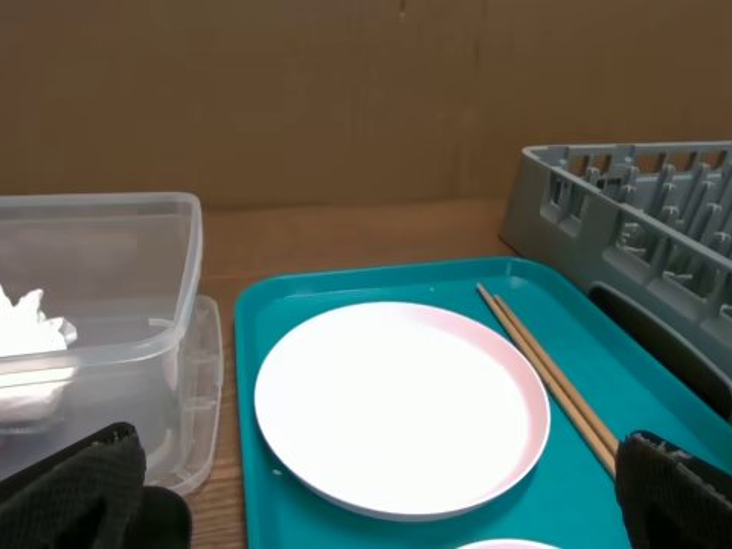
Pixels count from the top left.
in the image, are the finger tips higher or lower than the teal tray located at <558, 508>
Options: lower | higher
higher
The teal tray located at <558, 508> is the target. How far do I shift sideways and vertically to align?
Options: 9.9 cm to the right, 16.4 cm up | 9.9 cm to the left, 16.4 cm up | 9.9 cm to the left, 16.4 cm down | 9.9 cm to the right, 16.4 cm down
9.9 cm to the right, 16.4 cm down
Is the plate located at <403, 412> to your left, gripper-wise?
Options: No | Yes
No
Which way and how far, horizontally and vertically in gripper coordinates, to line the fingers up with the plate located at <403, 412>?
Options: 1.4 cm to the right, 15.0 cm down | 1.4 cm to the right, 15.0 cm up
1.4 cm to the right, 15.0 cm down
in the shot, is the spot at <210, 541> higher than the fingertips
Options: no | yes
no
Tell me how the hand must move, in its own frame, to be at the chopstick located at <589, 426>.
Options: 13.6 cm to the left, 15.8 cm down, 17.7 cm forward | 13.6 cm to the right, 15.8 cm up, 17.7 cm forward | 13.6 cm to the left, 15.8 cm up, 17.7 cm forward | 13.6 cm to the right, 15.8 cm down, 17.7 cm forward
13.6 cm to the right, 15.8 cm down, 17.7 cm forward
